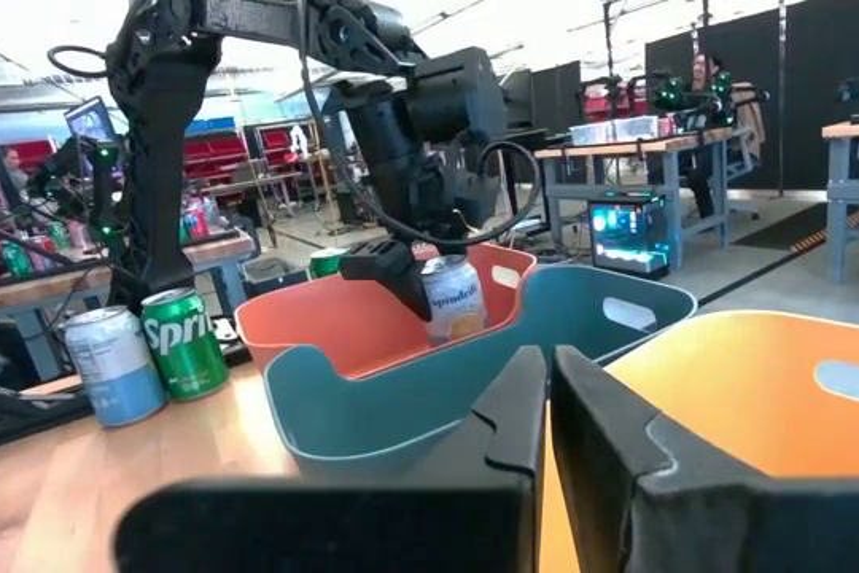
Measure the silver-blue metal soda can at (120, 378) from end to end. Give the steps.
True span ~ 12.7 cm
Endpoints: (93, 311), (137, 420)
Span in pixels = sqrt((137 - 93)**2 + (420 - 311)**2) = 118 px
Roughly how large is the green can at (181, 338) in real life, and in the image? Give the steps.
True span ~ 12.5 cm
Endpoints: (165, 292), (202, 396)
Span in pixels = sqrt((202 - 165)**2 + (396 - 292)**2) = 110 px
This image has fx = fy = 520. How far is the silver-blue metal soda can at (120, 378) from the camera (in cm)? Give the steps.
Distance = focal length * true span / span in pixels = 520 * 12.7 / 118 = 56.0 cm
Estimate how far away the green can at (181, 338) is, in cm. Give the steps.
Distance = focal length * true span / span in pixels = 520 * 12.5 / 110 = 59.1 cm
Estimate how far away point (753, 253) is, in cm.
354.4
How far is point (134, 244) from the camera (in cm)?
57.8
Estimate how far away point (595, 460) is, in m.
0.078
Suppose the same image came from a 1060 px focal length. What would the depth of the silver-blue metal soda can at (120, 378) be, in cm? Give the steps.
Distance = focal length * true span / span in pixels = 1060 * 12.7 / 118 = 114.1 cm
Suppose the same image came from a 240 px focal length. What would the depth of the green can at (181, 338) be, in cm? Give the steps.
Distance = focal length * true span / span in pixels = 240 * 12.5 / 110 = 27.3 cm
